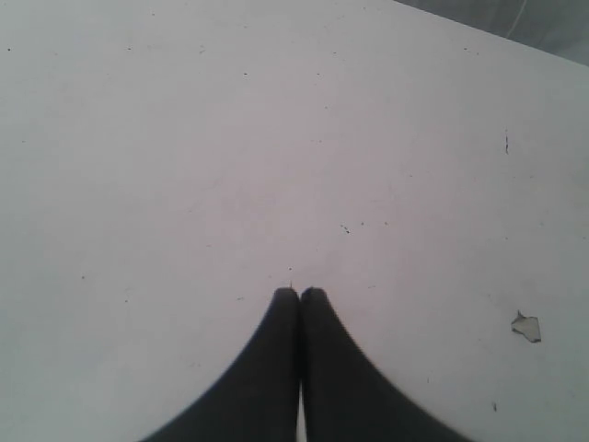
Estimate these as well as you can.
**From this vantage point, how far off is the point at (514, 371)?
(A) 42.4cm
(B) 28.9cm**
B

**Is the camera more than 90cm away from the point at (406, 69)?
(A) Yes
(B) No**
B

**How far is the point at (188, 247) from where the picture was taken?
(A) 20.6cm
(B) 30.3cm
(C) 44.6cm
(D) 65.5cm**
B

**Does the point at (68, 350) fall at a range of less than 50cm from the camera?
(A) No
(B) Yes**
B

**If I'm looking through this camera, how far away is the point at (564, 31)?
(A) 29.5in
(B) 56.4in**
A

